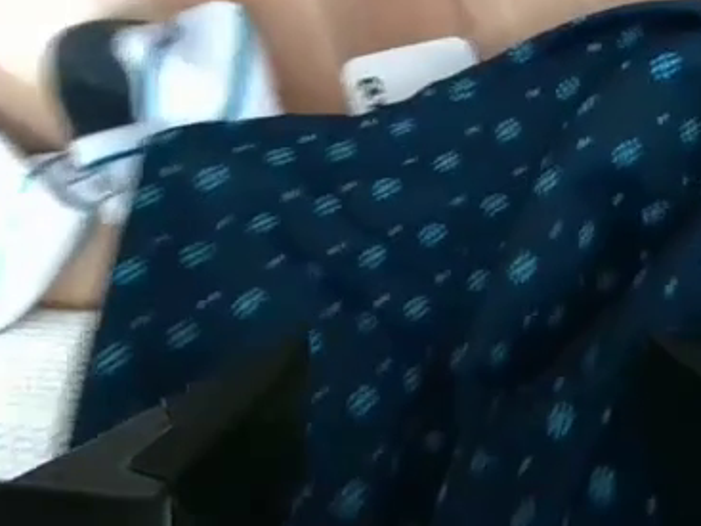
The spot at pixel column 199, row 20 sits 15.2 cm from the camera.
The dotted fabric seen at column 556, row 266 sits 11.7 cm from the camera.
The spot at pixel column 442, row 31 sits 14.4 cm from the camera.
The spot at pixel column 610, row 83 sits 12.2 cm from the camera.
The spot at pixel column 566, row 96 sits 13.0 cm from the camera.
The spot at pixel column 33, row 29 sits 17.1 cm from the camera.
